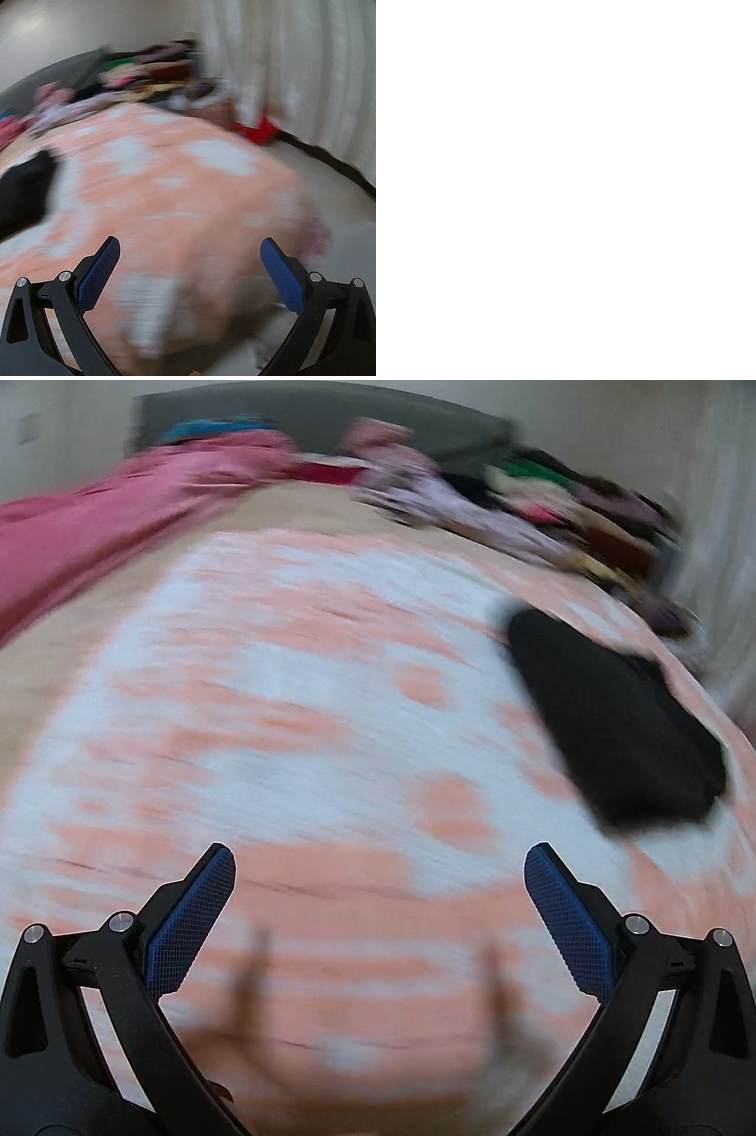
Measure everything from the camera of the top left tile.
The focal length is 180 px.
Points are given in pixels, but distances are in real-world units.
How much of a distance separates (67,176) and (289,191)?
392 mm

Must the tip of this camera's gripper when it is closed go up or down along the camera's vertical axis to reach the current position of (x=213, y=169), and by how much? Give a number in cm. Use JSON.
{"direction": "up", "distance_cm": 6.7}

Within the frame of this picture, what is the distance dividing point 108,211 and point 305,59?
1399 millimetres

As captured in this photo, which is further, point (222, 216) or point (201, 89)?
point (201, 89)

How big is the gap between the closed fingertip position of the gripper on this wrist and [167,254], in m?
0.057

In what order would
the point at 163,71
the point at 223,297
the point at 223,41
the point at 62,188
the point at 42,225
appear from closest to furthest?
the point at 223,297 → the point at 42,225 → the point at 62,188 → the point at 223,41 → the point at 163,71

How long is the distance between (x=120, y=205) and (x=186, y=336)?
173 mm

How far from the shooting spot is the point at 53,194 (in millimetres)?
244

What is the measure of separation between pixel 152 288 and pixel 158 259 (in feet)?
0.104

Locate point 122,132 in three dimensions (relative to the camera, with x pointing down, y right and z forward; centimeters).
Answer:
(-15.0, -17.7, 43.7)

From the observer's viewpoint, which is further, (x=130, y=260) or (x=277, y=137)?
(x=277, y=137)

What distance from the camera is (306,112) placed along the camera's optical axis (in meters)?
0.962

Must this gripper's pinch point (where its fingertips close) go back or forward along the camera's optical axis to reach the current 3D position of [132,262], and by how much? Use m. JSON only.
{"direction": "forward", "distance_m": 0.037}

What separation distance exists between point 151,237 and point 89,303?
12.4 cm

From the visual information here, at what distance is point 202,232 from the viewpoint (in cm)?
18.9

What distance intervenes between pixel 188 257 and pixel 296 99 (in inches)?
52.49

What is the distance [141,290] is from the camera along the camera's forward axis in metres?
0.144

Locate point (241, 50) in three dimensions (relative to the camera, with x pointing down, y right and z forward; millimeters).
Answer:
(-1051, 407, 1013)

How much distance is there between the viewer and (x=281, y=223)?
0.209 meters

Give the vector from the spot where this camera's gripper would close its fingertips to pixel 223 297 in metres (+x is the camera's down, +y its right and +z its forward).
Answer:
(0.068, 0.031, 0.017)

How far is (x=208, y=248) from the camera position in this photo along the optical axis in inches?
6.98

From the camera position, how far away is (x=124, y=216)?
0.207 metres

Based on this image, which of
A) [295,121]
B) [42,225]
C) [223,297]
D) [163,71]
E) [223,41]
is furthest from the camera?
[163,71]

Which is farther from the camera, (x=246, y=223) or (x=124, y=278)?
(x=246, y=223)

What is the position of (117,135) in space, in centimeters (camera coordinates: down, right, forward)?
(-13.8, -18.5, 42.4)

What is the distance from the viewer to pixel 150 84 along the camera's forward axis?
1492 millimetres

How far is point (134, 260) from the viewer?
0.167 meters
